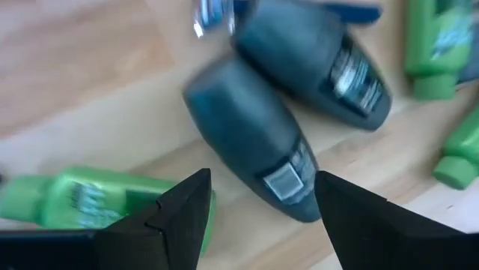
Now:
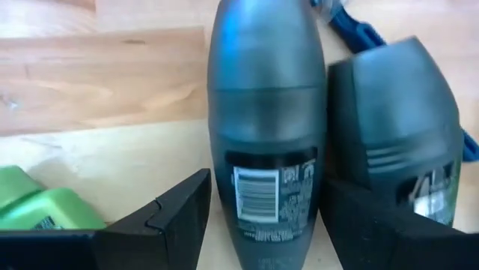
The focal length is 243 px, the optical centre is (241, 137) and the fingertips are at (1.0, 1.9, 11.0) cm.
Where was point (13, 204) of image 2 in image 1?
[42, 195]
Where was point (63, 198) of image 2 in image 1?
[78, 170]
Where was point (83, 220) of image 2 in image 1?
[108, 176]
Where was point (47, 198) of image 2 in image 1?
[65, 175]
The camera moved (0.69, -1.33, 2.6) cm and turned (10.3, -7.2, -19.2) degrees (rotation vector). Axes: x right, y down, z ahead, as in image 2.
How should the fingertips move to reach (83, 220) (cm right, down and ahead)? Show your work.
In image 1: (108, 176)
Lens distortion: small
Corrected for the turn = (108, 176) rotated by (-10.3, 7.2, 19.2) degrees = (130, 177)
Shift in x = 130 − 83 = 47 px
Pixels from centre = 130 − 241 = -111 px
Depth = (focal length × move right − pixels from centre × move ahead) ÷ shift = (243 × 0.69 − (-111) × 2.6) ÷ 47 = (167.67 − (-288.6)) ÷ 47 = 456.27 ÷ 47 = 9.7 cm
Right of the camera = (x − centre x) × depth ÷ focal length = (83 − 241) × 9.7 ÷ 243 = -6.3 cm
Down from the camera = (y − centre y) × depth ÷ focal length = (220 − 137) × 9.7 ÷ 243 = 3.3 cm
Offset = (right, down, depth) − fingertips = (-6.3, 3.3, 9.7) − (1.0, 1.9, 11.0) = (-7.3, 1.4, -1.3) cm
Between the fingers? no
